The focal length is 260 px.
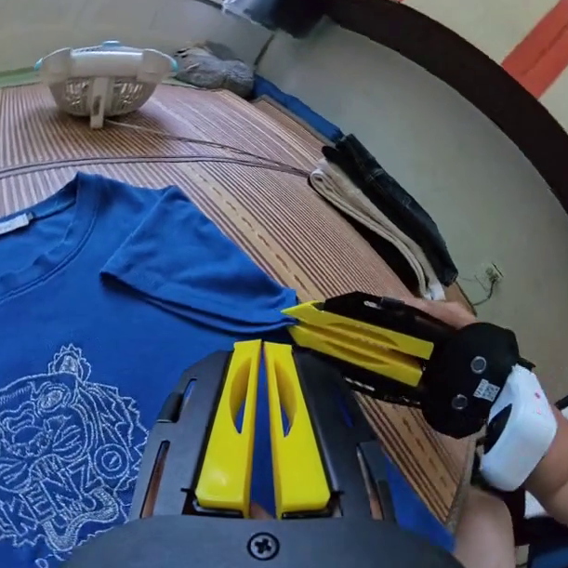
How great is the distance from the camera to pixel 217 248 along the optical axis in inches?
14.27

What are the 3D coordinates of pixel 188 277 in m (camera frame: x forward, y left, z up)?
(0.305, 0.115, 0.011)

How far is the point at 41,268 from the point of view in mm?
204

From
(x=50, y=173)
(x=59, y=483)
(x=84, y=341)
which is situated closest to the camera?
(x=59, y=483)

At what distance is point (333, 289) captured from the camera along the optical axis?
491 millimetres

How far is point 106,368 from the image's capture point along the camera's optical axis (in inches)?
7.39

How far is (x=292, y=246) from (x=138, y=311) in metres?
0.329

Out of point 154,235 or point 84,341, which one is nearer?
point 84,341

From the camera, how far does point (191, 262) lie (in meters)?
0.323

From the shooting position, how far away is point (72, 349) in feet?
0.590

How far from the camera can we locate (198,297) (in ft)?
0.970

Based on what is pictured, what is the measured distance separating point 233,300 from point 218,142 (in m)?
0.618

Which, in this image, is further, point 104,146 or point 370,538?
point 104,146

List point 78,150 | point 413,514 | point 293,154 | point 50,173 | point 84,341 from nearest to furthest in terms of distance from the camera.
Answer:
point 84,341 < point 413,514 < point 50,173 < point 78,150 < point 293,154

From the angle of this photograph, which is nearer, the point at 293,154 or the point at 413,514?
the point at 413,514

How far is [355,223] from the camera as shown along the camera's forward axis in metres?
0.807

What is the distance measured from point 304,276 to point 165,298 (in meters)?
0.258

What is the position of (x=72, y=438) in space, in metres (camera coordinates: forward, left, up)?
(0.134, 0.164, -0.111)

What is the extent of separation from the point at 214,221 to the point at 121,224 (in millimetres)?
161

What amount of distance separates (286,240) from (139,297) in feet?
1.048

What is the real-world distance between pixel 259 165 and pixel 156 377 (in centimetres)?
69.0

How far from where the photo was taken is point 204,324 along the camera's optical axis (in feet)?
0.914

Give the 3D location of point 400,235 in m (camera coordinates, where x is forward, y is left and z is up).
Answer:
(0.746, -0.341, 0.152)
